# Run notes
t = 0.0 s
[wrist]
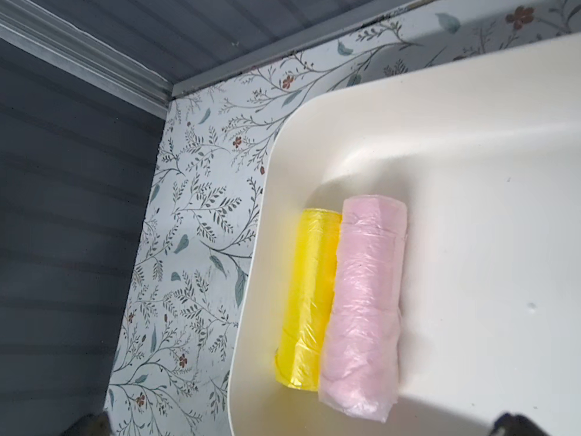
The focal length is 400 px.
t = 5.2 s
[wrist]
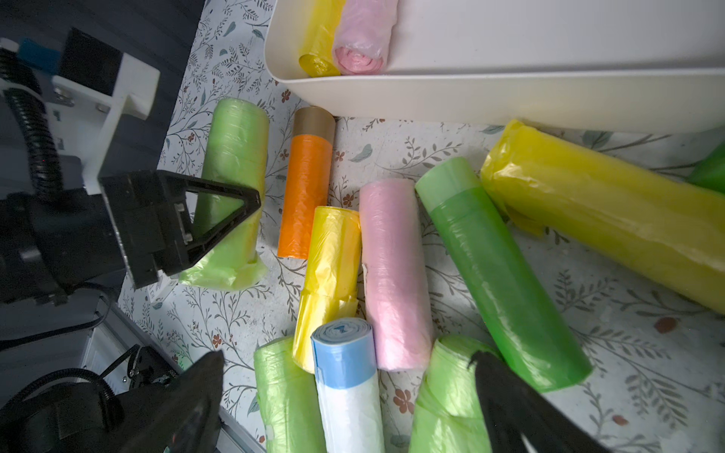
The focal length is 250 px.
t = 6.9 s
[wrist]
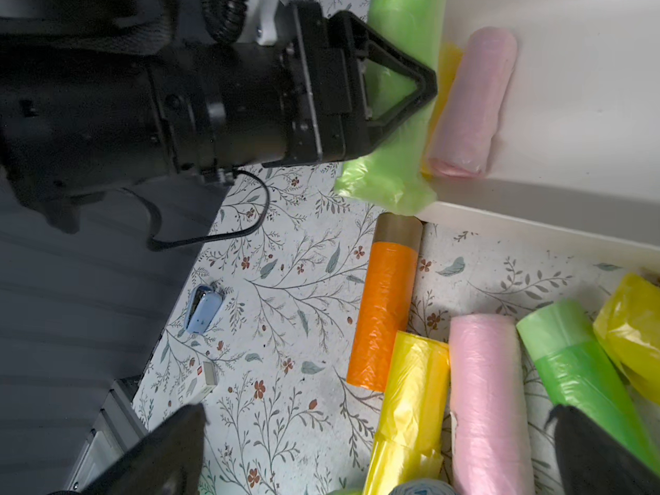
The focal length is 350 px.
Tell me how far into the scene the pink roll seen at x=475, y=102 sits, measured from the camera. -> 294 mm
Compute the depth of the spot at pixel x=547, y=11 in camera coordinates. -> 313 mm
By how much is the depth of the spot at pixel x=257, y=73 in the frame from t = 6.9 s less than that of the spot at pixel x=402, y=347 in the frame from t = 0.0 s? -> 128 mm
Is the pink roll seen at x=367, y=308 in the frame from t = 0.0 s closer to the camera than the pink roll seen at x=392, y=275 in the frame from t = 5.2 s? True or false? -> false
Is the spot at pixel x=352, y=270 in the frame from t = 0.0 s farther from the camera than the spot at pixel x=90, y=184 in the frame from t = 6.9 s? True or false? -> true
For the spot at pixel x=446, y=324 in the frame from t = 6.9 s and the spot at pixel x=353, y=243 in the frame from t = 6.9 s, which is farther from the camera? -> the spot at pixel x=353, y=243 in the frame from t = 6.9 s
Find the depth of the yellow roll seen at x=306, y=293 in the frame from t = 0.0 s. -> 304 mm
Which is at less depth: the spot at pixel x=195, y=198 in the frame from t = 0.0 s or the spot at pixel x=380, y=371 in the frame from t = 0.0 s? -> the spot at pixel x=380, y=371 in the frame from t = 0.0 s
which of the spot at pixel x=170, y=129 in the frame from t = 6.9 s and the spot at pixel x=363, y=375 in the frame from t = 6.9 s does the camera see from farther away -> the spot at pixel x=363, y=375 in the frame from t = 6.9 s
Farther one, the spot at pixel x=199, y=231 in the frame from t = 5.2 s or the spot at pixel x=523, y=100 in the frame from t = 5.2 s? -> the spot at pixel x=199, y=231 in the frame from t = 5.2 s
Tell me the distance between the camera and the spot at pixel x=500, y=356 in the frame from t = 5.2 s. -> 171 mm
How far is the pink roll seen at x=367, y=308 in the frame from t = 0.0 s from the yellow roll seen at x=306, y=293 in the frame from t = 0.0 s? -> 56 mm
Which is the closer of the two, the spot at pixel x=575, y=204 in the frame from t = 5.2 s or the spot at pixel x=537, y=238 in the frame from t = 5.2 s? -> the spot at pixel x=575, y=204 in the frame from t = 5.2 s
